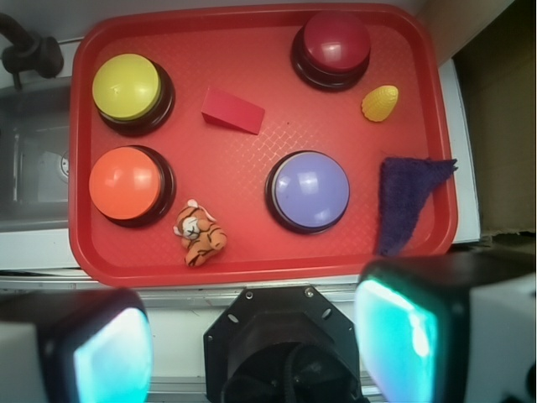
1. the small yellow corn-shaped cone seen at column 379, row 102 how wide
4.2 cm wide.
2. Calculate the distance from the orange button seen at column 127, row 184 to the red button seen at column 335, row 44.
Best guess: 24.9 cm.
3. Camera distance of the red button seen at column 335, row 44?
Maybe 27.1 cm.
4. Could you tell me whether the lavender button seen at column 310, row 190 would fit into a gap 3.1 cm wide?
no
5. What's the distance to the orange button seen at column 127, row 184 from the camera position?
Roughly 26.3 cm from the viewpoint.
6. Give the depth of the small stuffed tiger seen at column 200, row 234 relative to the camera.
About 26.8 cm from the camera.
